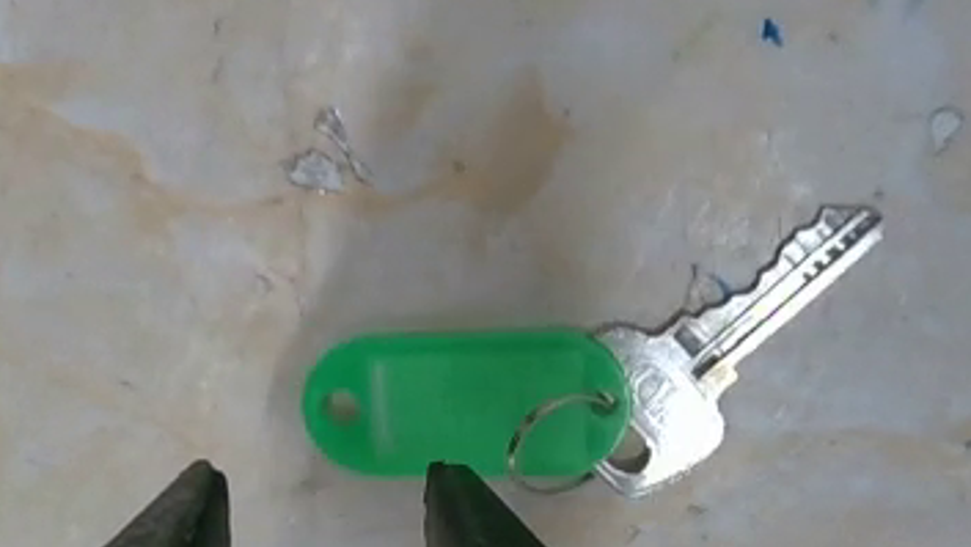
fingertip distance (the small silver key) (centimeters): 5
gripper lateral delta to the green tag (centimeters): right 1
